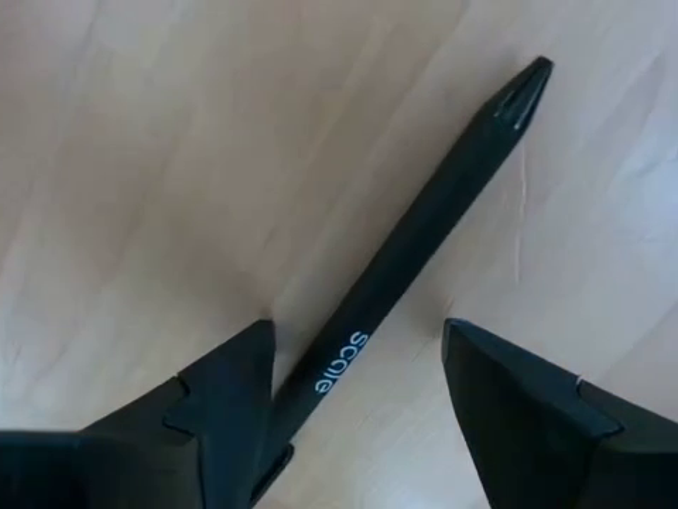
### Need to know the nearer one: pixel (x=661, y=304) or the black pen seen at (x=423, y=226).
the black pen seen at (x=423, y=226)

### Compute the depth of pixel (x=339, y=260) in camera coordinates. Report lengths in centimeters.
10.1 cm

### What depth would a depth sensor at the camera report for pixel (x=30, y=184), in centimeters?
8.5 cm

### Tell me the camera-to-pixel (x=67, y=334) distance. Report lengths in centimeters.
9.8 cm

